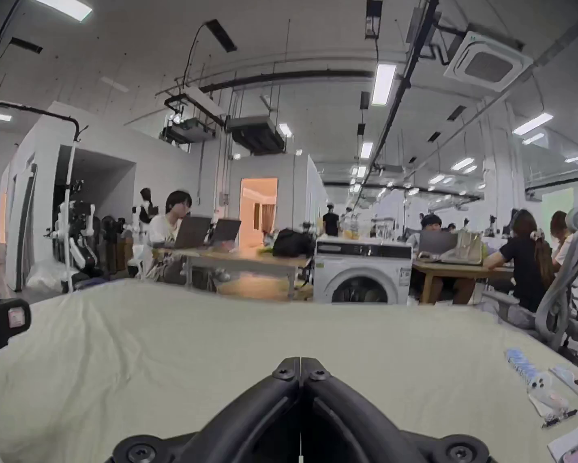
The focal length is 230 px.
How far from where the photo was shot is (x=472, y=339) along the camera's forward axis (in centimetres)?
53.5

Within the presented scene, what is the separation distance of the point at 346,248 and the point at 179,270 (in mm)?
1252

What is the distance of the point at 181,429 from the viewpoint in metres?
0.245

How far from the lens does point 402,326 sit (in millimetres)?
693

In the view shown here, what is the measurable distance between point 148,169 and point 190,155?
1.557m

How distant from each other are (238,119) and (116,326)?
5.498 metres

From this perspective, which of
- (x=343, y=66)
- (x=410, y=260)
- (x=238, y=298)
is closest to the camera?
(x=238, y=298)

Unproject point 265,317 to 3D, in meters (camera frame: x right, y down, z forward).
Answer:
(-0.087, 0.304, 0.784)

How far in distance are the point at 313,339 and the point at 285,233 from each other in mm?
811

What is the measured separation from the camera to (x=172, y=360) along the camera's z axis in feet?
1.453

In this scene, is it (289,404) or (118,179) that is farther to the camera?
(118,179)

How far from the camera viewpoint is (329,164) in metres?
7.252

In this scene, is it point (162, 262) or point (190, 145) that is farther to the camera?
point (190, 145)

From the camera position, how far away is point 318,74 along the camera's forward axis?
3.461 metres

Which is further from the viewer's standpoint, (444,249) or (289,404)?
(444,249)

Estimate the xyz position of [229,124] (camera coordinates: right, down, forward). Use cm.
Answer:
(-144.1, -260.2, 512.9)

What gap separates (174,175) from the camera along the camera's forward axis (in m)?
5.383

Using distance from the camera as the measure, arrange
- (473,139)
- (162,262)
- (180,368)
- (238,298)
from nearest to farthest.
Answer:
(180,368), (238,298), (162,262), (473,139)

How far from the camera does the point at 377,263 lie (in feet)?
4.111

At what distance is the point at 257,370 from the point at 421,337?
51.3 centimetres

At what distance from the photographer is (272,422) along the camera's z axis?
2.44 inches

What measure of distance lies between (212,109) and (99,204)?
342.5cm

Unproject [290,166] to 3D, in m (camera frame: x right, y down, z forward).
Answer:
(0.030, -1.787, 6.254)
